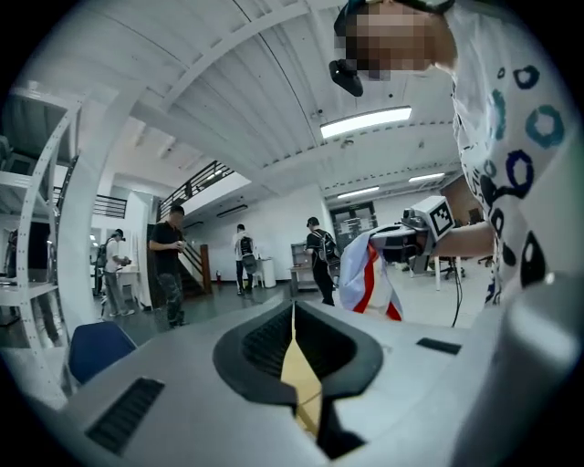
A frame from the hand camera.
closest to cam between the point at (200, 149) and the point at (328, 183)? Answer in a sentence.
That's the point at (200, 149).
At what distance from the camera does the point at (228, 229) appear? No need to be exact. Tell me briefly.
About 4.5 m.
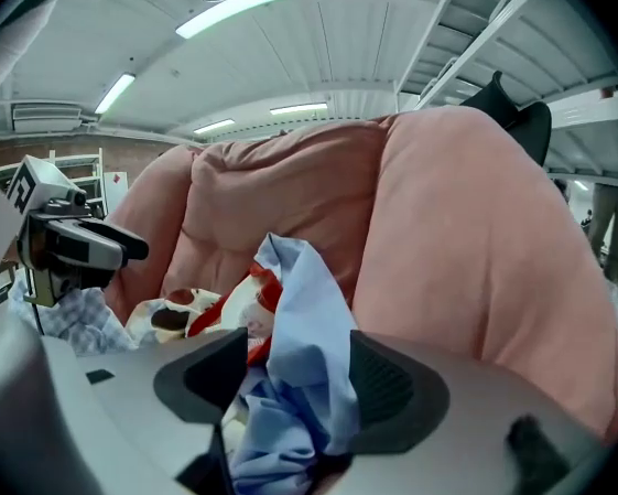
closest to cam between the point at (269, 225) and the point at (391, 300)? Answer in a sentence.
That's the point at (391, 300).
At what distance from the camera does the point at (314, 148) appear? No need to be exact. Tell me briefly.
About 0.2 m.
